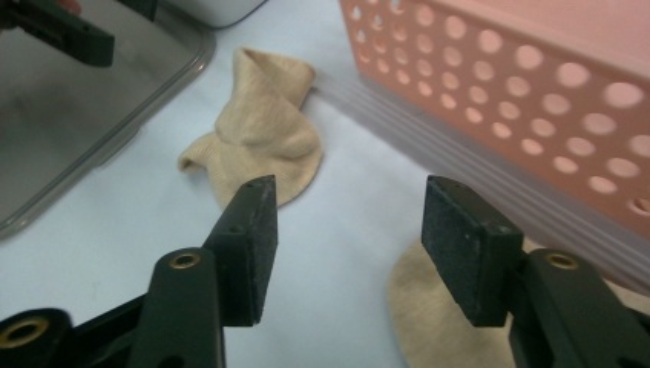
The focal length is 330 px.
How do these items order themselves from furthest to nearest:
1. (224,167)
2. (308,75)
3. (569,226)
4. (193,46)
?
(193,46)
(308,75)
(224,167)
(569,226)

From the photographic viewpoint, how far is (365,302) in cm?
15.9

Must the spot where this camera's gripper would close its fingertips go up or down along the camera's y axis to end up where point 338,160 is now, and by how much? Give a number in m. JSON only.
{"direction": "up", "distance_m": 0.021}

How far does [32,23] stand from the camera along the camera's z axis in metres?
0.165

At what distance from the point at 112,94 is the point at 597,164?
1.059 feet

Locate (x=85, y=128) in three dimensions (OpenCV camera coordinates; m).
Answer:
(-0.189, -0.044, 0.262)

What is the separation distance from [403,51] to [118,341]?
0.540ft

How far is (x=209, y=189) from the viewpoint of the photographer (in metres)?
0.211

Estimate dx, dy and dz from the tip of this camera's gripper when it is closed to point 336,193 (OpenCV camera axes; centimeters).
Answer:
(-0.2, -0.1, 7.6)

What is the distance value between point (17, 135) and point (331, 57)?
0.884 feet

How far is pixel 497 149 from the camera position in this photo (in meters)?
0.171

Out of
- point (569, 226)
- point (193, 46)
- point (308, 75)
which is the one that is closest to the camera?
point (569, 226)

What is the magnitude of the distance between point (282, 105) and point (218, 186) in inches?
2.33

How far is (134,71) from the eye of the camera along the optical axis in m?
0.280

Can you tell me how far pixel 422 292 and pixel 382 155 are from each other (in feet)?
0.257

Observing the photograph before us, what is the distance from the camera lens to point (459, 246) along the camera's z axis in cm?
8.2

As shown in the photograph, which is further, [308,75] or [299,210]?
[308,75]

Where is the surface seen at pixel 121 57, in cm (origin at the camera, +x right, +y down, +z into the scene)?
(-17.9, -11.2, 29.3)

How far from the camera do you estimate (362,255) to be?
0.557ft

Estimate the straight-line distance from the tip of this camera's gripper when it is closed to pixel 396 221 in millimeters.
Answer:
69

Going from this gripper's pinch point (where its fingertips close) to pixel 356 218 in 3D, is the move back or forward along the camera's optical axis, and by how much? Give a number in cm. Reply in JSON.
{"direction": "forward", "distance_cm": 6.7}

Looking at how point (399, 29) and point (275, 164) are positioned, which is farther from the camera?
point (275, 164)

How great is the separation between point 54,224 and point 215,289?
237 millimetres

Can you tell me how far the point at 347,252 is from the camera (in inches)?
6.79

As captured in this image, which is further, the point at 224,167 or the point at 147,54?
the point at 147,54

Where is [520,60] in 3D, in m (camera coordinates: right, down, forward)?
(0.071, -0.045, 0.120)

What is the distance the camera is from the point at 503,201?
0.541ft
